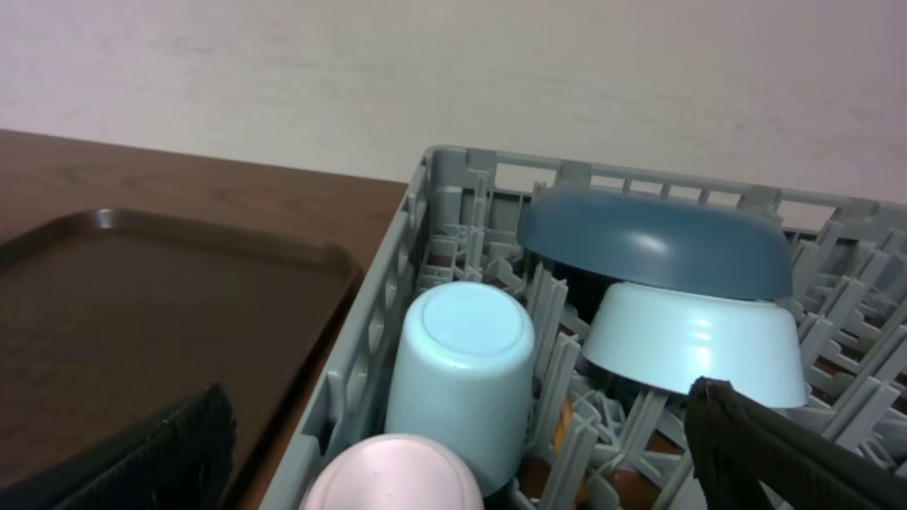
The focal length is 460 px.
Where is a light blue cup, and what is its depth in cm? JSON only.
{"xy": [461, 384], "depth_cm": 17.6}
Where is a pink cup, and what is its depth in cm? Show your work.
Pixel: (398, 472)
Opposite edges: (323, 471), (469, 471)
Size in pixels = 469 − 323 = 146 px
Actual size ≈ 4.6 cm
Distance = focal length × actual size / size in pixels = 460 × 4.6 / 146 = 14.5 cm
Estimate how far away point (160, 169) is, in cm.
58.8
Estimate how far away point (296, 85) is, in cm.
58.0
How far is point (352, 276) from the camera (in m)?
0.414
